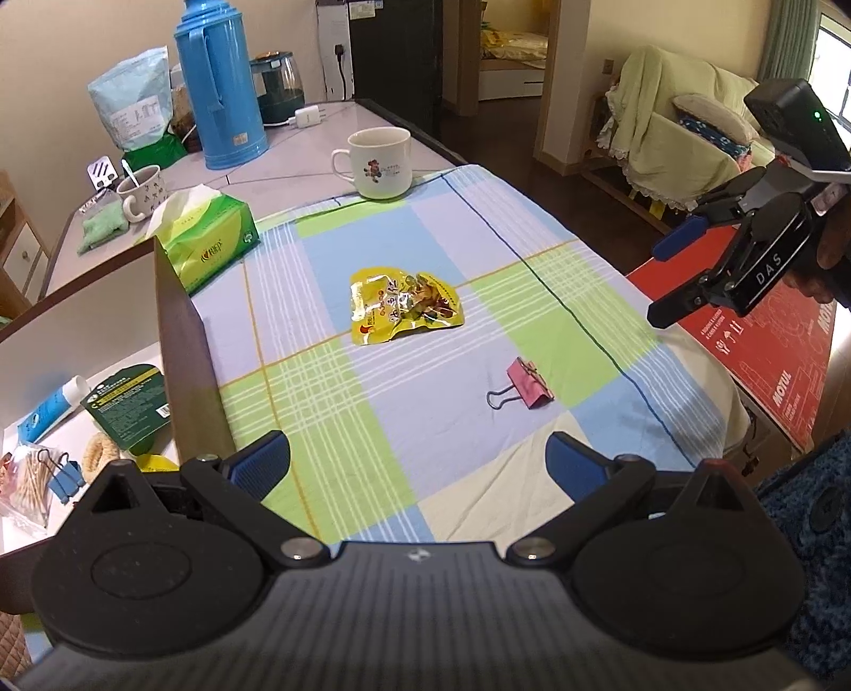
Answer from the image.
Prompt: How far apart are the yellow snack packet at (405, 306) and the checked counter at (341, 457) in real space, point to point?
Options: 29.1cm | 15.5cm | 8.3cm | 54.6cm
Response: 15.5cm

Prompt: From the image, estimate how long the yellow snack packet really is.
Options: 10.5cm | 6.4cm | 3.9cm
Response: 10.5cm

Prompt: Could you estimate how far the yellow snack packet is from the camera?
Options: 37.6cm | 18.7cm
Response: 37.6cm

